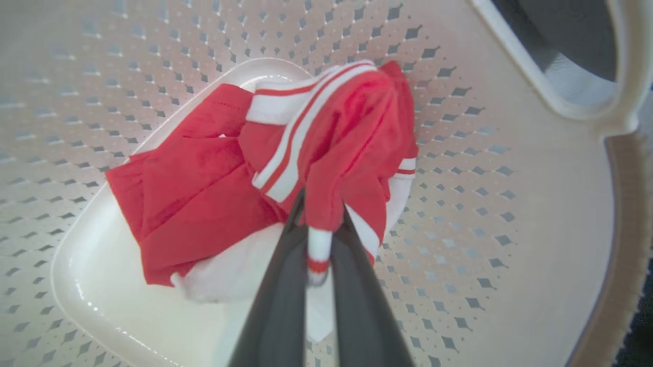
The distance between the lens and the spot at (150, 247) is 16.1cm.
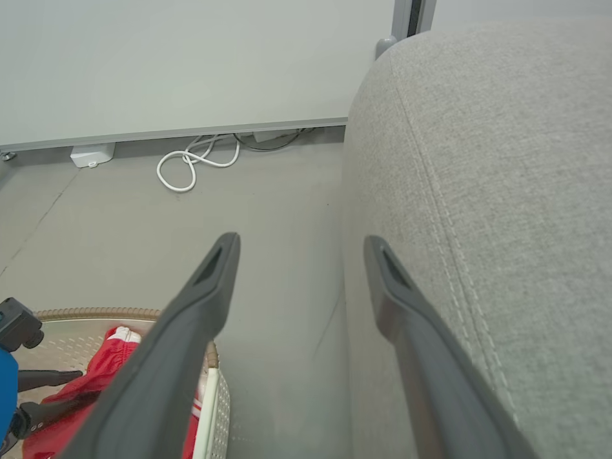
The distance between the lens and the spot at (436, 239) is 15.6cm.
